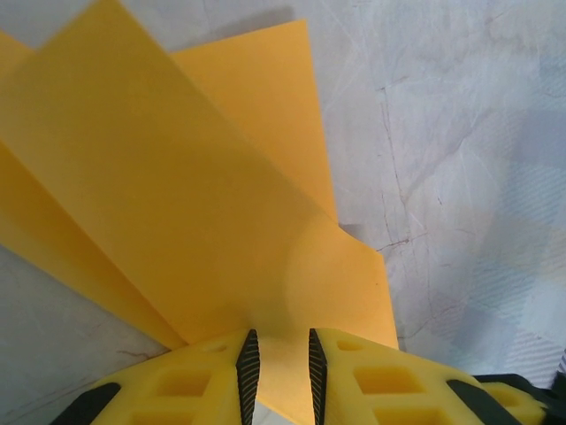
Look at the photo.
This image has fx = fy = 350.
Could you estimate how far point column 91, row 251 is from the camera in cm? ~6.3 centimeters.
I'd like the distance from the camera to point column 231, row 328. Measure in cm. ~8.6 centimeters.
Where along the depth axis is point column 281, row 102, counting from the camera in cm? ~7.9 centimeters.
